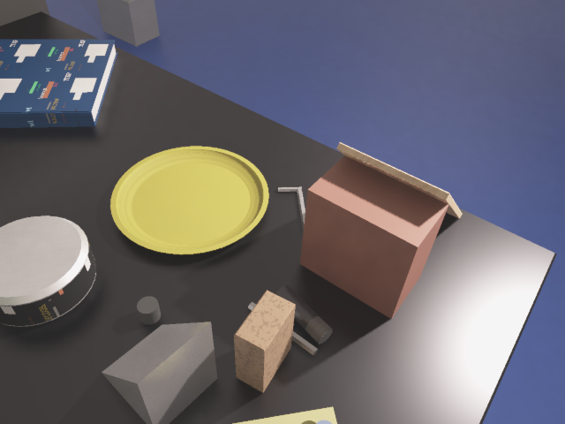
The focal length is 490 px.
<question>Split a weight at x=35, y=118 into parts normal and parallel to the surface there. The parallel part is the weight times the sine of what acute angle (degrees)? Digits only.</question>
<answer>90</answer>
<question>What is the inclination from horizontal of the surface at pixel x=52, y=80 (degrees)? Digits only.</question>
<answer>0</answer>
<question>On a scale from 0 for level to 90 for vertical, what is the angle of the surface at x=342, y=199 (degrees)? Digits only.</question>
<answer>0</answer>
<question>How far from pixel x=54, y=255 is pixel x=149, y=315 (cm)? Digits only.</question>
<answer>8.4</answer>
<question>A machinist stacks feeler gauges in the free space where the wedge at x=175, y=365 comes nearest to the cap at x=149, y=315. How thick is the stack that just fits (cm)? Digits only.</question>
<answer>0.4</answer>
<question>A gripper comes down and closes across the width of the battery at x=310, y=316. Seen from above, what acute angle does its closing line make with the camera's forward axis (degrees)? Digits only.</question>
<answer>49</answer>
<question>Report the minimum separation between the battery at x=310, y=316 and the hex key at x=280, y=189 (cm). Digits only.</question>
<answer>6.2</answer>
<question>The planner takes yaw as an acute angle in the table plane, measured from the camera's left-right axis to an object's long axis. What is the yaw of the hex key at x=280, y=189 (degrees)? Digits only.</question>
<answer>85</answer>
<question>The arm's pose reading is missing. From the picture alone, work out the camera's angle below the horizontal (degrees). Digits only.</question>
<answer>45</answer>
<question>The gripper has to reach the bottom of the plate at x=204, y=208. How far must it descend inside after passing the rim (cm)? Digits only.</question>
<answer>0.8</answer>
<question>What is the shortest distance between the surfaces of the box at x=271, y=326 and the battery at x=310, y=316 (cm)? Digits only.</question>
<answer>1.6</answer>
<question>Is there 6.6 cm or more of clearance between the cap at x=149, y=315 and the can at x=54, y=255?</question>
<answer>no</answer>
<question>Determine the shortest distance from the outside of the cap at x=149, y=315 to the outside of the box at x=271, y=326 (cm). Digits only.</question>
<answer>7.4</answer>
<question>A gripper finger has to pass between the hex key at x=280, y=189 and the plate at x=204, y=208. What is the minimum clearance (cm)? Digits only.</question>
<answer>1.2</answer>
